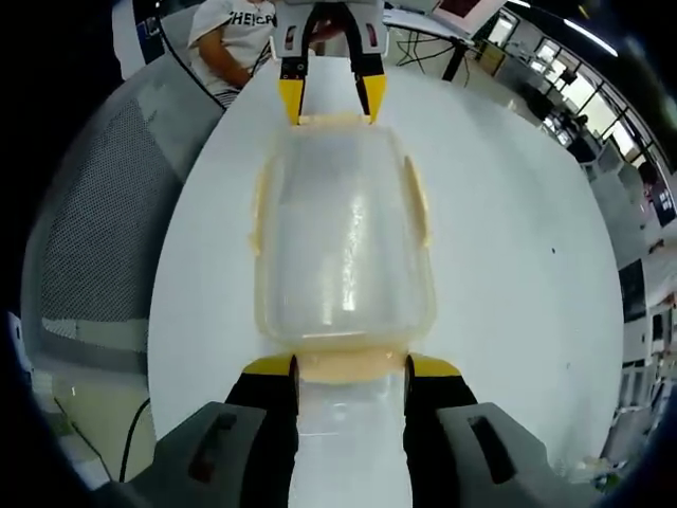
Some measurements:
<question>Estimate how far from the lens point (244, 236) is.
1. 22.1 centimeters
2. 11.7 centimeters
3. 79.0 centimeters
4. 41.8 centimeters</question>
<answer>1. 22.1 centimeters</answer>
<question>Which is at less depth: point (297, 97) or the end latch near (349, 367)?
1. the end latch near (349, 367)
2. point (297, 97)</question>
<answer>1. the end latch near (349, 367)</answer>
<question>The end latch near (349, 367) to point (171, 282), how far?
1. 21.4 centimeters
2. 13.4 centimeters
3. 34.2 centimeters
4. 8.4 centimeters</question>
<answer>1. 21.4 centimeters</answer>
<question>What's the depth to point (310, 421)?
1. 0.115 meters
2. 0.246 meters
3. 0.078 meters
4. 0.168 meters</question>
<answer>4. 0.168 meters</answer>
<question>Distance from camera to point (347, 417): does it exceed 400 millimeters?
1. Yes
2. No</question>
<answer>2. No</answer>
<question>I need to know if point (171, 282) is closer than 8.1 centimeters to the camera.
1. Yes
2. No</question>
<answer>2. No</answer>
